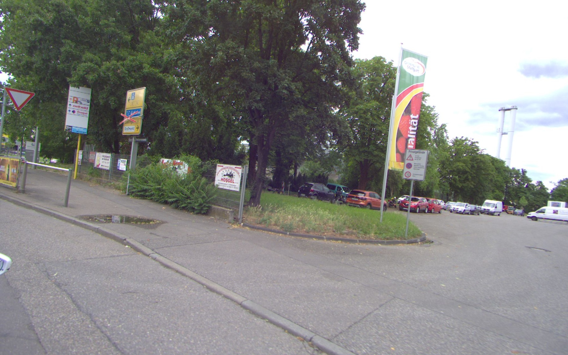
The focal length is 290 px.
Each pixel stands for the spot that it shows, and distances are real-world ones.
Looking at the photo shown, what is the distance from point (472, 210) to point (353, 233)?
42.6 m

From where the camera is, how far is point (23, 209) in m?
7.26

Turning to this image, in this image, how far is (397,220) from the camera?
14.3 m

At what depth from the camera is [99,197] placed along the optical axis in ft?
33.5

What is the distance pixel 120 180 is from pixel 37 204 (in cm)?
626

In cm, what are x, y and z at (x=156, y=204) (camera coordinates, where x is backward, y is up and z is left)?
(-987, -62, 436)

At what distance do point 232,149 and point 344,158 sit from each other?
94.1ft

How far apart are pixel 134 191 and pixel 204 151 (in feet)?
9.86

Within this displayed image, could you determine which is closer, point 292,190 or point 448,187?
point 292,190

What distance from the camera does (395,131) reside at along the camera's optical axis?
13.3 metres

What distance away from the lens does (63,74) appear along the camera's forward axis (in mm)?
16912

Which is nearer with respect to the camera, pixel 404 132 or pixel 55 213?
pixel 55 213

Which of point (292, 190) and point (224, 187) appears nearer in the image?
point (224, 187)

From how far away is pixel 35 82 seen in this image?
778 inches

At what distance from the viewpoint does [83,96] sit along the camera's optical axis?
1645 cm

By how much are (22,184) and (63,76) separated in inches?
440

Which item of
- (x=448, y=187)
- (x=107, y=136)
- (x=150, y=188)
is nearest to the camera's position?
(x=150, y=188)

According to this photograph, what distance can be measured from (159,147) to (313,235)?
750 centimetres

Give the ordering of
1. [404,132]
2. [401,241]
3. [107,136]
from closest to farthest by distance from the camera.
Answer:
[401,241], [404,132], [107,136]

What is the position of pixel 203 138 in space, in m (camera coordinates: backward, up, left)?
(-11.28, 1.74, 3.15)

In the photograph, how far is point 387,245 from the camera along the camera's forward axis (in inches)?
333

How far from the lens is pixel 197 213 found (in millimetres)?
8985

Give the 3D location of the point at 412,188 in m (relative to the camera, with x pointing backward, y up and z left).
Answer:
(-55.82, -0.64, -24.33)
